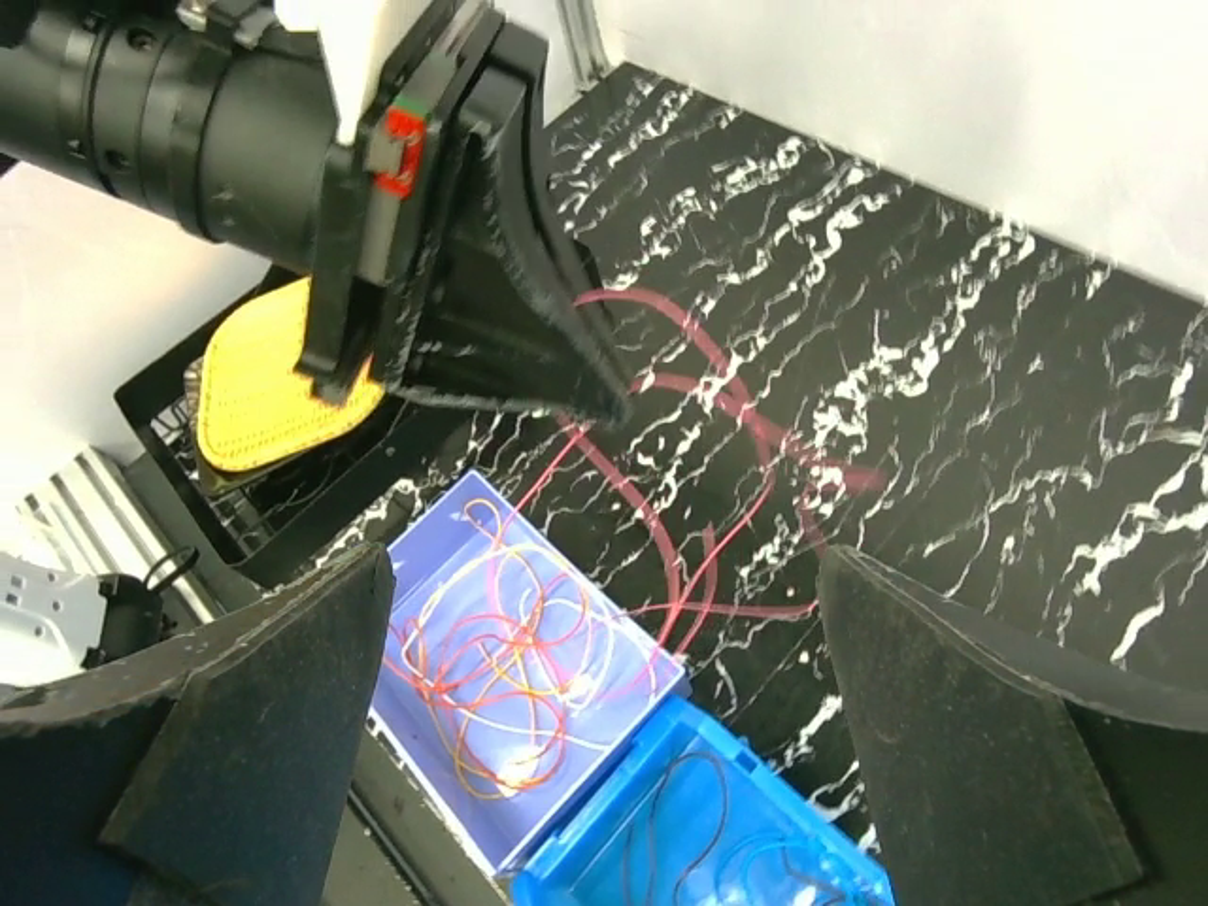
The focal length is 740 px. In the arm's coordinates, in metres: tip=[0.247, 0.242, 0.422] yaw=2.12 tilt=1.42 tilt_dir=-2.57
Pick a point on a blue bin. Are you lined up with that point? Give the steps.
Blue bin: pixel (693, 825)
Where the gripper would land, going straight down: (725, 799)
Gap right in the picture ≈ -0.022 m
Gap up in the picture ≈ -0.015 m
Picture right, in the arm's axes = (cos(yaw), sin(yaw)) = (cos(2.12), sin(2.12)) = (-0.522, 0.853)
Picture up, in the arm's axes = (-sin(yaw), cos(yaw)) = (-0.853, -0.522)
Move = gap right * picture right + gap up * picture up = -0.022 * (-0.522, 0.853) + (-0.015) * (-0.853, -0.522) = (0.024, -0.011) m
New position = tip + move = (0.247, 0.242) + (0.024, -0.011) = (0.271, 0.231) m
Distance to move = sqrt(0.024^2 + (-0.011)^2) = 0.026 m
Lined up (within 0.02 m)? 0.026 >= 0.02, so no
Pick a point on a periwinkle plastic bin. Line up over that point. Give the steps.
Periwinkle plastic bin: pixel (618, 674)
Where the gripper would land, going straight down: (725, 799)
Gap right in the picture ≈ -0.070 m
Gap up in the picture ≈ 0.086 m
Picture right, in the arm's axes = (cos(yaw), sin(yaw)) = (cos(2.12), sin(2.12)) = (-0.522, 0.853)
Picture up, in the arm's axes = (-sin(yaw), cos(yaw)) = (-0.853, -0.522)
Move = gap right * picture right + gap up * picture up = -0.070 * (-0.522, 0.853) + 0.086 * (-0.853, -0.522) = (-0.037, -0.105) m
New position = tip + move = (0.247, 0.242) + (-0.037, -0.105) = (0.210, 0.137) m
Distance to move = sqrt((-0.037)^2 + (-0.105)^2) = 0.111 m
Lined up before the move (within 0.02 m)? 0.111 >= 0.02, so no
